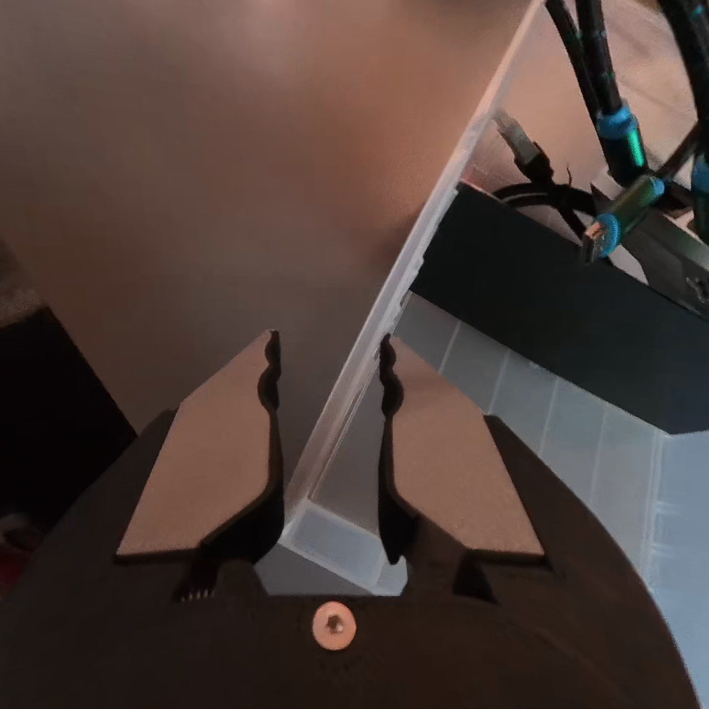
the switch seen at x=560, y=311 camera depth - 19 centimetres.
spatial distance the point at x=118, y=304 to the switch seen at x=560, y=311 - 22 centimetres.
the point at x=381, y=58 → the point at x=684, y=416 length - 32 centimetres.
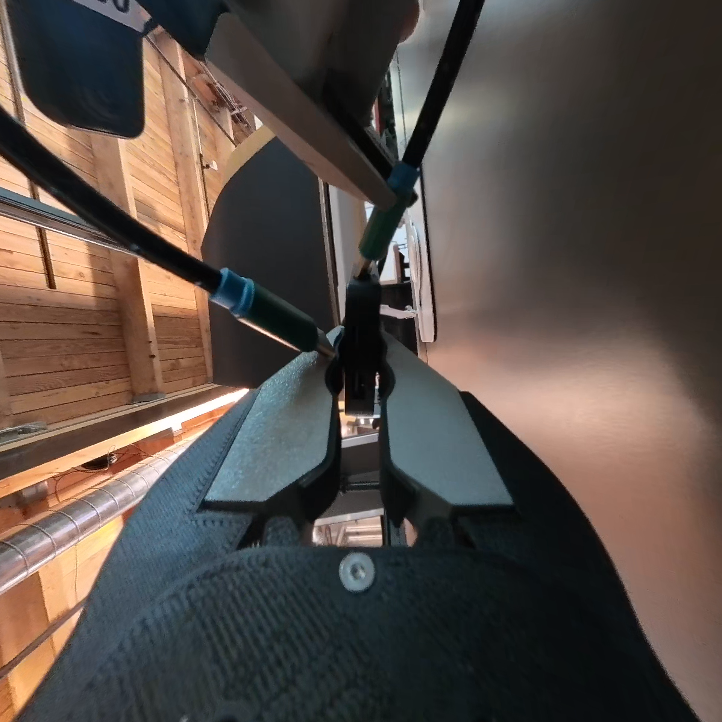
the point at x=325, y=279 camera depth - 31 centimetres.
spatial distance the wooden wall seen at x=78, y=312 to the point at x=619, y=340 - 361 centimetres.
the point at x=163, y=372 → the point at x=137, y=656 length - 417 centimetres.
